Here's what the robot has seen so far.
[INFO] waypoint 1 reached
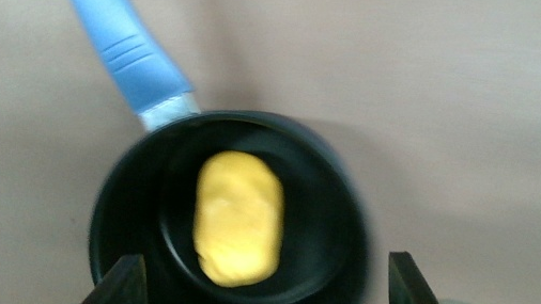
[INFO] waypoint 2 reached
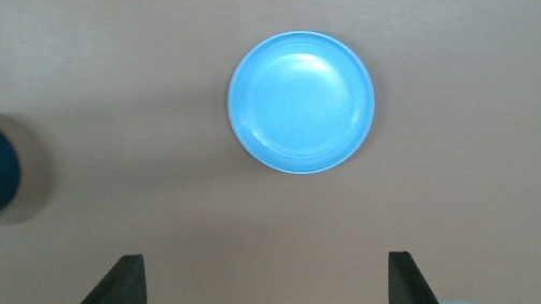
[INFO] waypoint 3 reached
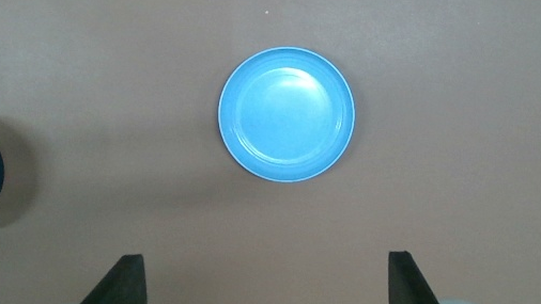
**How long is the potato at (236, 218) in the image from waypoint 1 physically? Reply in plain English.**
The object referred to as the potato at (236, 218) in the image from waypoint 1 is roughly 9.2 centimeters long.

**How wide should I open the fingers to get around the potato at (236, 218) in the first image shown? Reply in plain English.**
The real width of the potato at (236, 218) in the first image shown is roughly 6.1 centimeters.

